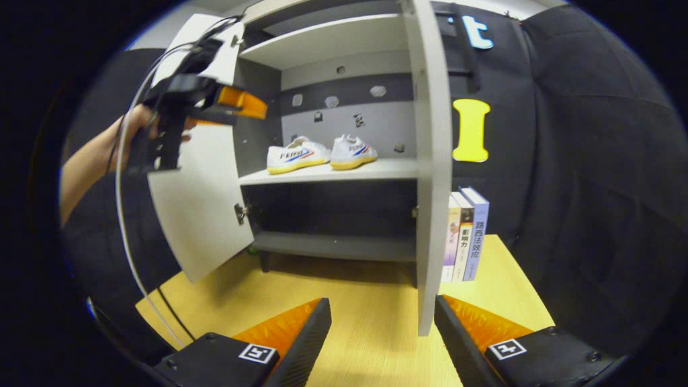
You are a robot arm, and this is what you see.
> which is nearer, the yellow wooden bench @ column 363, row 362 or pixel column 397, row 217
yellow wooden bench @ column 363, row 362
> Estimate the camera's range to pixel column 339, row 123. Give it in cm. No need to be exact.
69
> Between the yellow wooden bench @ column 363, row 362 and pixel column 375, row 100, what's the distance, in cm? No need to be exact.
77
